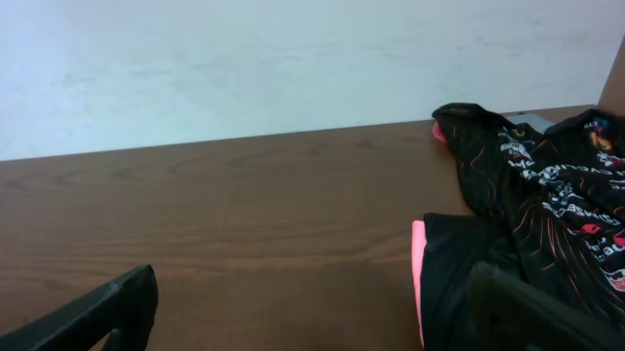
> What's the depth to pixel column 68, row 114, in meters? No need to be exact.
about 0.59 meters
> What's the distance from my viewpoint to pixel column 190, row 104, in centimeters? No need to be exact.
about 58 centimeters
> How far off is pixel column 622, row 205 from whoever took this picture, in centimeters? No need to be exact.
about 32 centimeters
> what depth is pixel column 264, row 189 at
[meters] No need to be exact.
about 0.46 meters
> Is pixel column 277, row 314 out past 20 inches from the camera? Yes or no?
no
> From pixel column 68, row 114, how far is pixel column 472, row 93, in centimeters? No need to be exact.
about 75 centimeters
